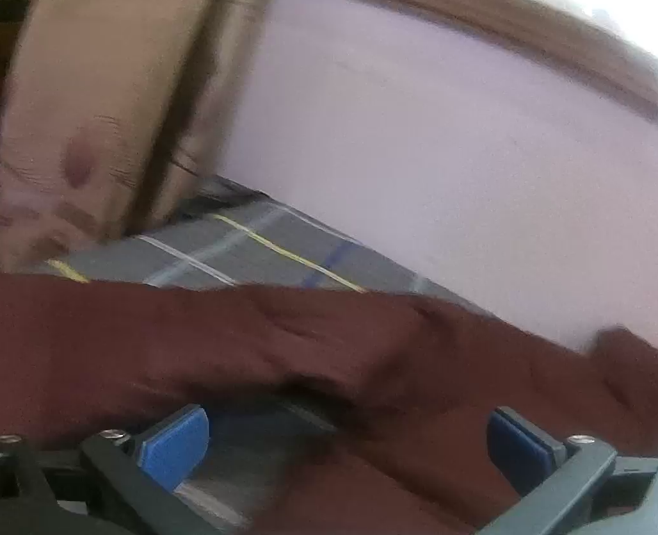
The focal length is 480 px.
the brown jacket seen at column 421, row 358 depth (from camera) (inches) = 14
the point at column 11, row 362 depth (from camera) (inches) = 10
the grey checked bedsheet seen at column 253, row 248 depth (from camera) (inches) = 21
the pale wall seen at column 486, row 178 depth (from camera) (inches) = 22
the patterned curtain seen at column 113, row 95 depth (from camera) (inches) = 20
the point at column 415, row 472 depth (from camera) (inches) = 11
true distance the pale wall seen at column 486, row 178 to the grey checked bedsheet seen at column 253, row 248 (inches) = 12
